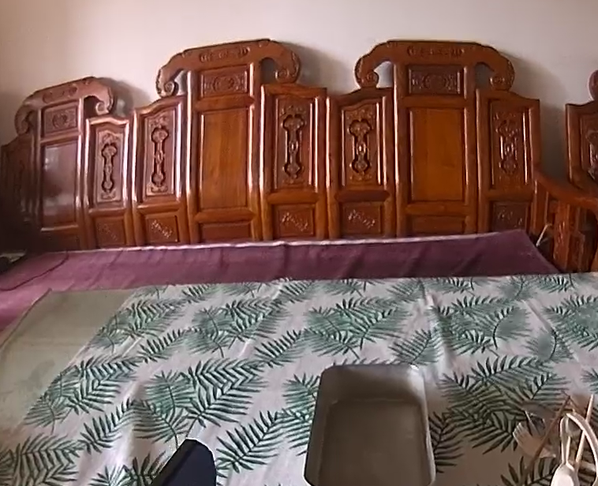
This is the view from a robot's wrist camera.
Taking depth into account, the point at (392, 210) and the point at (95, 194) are 1.10 m apart.
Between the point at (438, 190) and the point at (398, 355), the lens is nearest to the point at (398, 355).
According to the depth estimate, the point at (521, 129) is 1.45 m from the camera.
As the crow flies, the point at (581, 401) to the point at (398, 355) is 0.27 m.
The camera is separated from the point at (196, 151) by 1.65 m.
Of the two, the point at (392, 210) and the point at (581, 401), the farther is the point at (392, 210).
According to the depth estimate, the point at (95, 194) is 1.73 m from the camera.
